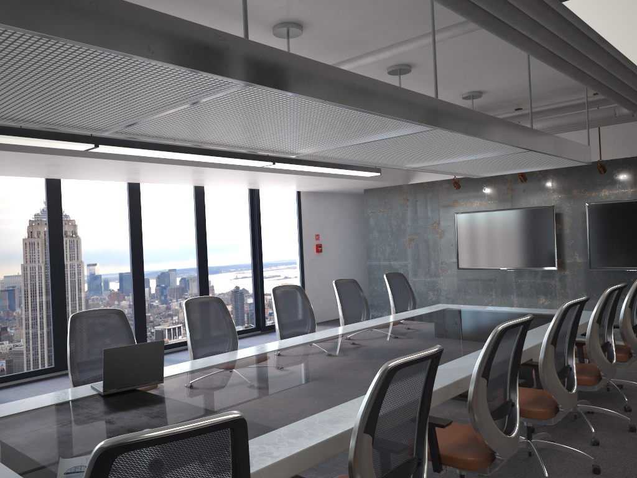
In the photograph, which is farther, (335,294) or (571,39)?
(335,294)

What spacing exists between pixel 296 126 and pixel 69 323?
2.14 meters

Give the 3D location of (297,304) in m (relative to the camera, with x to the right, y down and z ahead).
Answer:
(-0.21, 0.65, 5.51)

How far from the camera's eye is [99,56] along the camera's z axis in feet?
6.70

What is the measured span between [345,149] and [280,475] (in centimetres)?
280

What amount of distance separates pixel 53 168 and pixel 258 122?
3934 millimetres

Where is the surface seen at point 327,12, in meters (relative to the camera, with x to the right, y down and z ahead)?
(0.07, -1.75, 4.26)

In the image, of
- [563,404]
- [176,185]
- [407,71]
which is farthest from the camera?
[176,185]

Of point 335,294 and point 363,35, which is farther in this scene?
point 335,294

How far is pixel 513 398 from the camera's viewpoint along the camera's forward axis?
9.89 ft

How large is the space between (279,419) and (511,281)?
6.87 meters

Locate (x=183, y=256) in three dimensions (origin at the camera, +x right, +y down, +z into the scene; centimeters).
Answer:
(-212, 28, 867)

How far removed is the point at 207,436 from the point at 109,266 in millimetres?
6796

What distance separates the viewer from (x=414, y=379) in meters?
2.27

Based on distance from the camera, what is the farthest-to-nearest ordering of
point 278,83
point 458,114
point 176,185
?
point 176,185, point 458,114, point 278,83

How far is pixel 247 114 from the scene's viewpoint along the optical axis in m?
3.07

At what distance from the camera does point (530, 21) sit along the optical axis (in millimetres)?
3243

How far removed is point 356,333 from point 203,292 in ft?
14.7

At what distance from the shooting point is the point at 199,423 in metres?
1.36

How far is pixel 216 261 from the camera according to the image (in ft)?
30.0

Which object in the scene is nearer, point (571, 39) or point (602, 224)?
point (571, 39)

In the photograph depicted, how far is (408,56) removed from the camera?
5.38m

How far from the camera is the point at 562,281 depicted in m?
8.17
